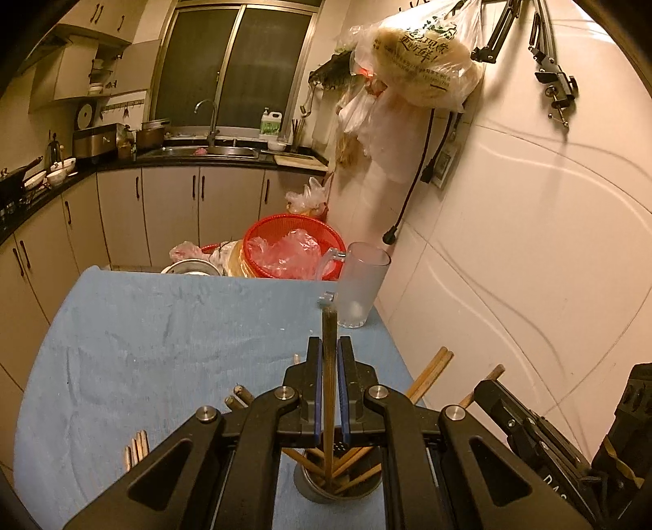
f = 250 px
**Camera-to-metal cup at (338, 487) range in mm? Roughly is fine.**
184 mm

**Quick one: depth of the chopstick at (328, 367) in mm? Roughly is fine.**
110 mm

**Can you measure the metal cup at (338, 487) to the point at (305, 248) in mm? Roughly is fine.**
670 mm

**Next: depth of the point at (237, 232) minus depth of the point at (202, 372). I need it in mm. Roughly is fine.**
1100 mm

**Which object, the point at (403, 266) or the point at (163, 265), has more distance to the camera?**
The point at (163, 265)

